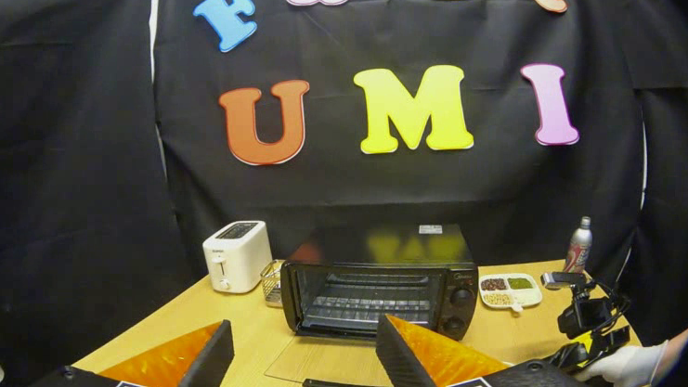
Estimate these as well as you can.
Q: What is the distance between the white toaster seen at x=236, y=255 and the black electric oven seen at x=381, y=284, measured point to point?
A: roughly 35.9 centimeters
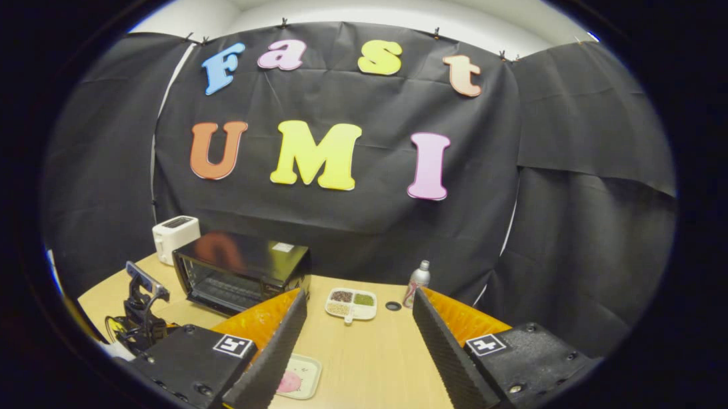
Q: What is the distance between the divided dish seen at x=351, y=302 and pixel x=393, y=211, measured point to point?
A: roughly 40.3 centimeters
